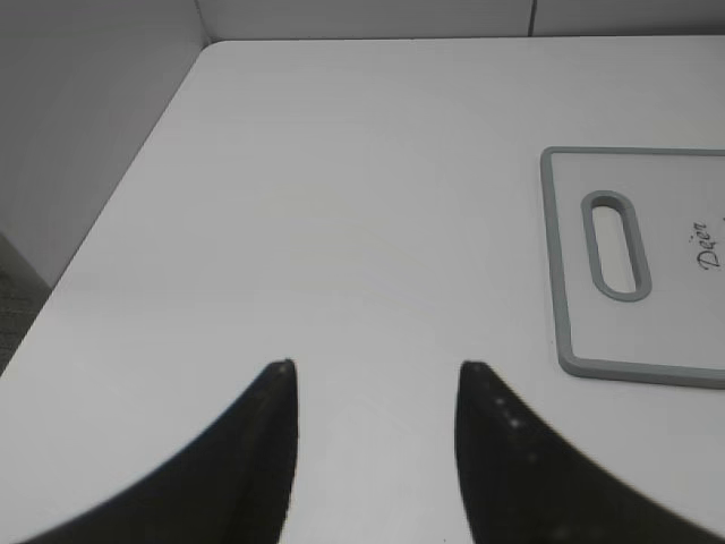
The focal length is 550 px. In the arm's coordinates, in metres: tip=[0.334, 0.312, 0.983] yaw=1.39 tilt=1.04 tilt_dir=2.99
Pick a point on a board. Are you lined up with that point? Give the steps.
Board: pixel (561, 341)
Spot straight below the gripper: below the picture
Gap right in the picture ≈ 0.119 m
Gap up in the picture ≈ 0.139 m
Picture right, in the arm's axes = (cos(yaw), sin(yaw)) = (cos(1.39), sin(1.39)) = (0.180, 0.984)
Picture up, in the arm's axes = (-sin(yaw), cos(yaw)) = (-0.984, 0.180)
Move = gap right × picture right + gap up × picture up = 0.119 × (0.180, 0.984) + 0.139 × (-0.984, 0.180) = (-0.115, 0.142) m
Goal = tip + move = (0.334, 0.312) + (-0.115, 0.142) = (0.219, 0.454) m
Length of the move = √((-0.115)² + 0.142²) = 0.183 m
Lined up (within 0.02 m)? 0.183 ≥ 0.02, so no
